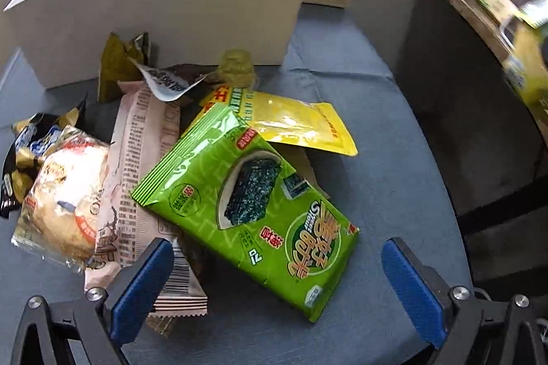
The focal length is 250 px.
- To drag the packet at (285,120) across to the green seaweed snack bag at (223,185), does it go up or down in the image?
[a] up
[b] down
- b
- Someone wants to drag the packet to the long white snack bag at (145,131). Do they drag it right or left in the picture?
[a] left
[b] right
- a
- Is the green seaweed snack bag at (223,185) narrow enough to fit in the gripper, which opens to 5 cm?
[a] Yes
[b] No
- b
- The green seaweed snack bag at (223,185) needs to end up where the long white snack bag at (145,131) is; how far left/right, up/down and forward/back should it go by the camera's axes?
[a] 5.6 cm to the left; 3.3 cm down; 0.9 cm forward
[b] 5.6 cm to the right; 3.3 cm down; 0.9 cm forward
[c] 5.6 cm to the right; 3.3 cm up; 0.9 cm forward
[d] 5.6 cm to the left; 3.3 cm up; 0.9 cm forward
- d
